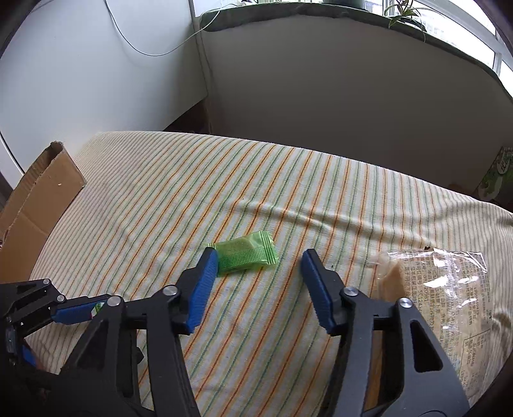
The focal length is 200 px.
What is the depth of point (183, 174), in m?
0.179
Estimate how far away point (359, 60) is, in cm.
35.2
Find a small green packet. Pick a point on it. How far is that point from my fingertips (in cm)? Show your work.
Where the fingertips would meet: at (258, 257), depth: about 12.9 cm
Small green packet: at (245, 254), depth: about 12.3 cm
Forward = object depth - fingertip depth = 12.3 - 12.9 = -0.6 cm
Right of the fingertips: about -0.8 cm
Down from the fingertips: about -0.4 cm
Straight-line distance = sqrt(forward^2 + right^2 + down^2) = sqrt((-0.6)^2 + (-0.8)^2 + (-0.4)^2) = 1.1 cm
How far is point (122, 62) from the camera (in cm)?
29.5
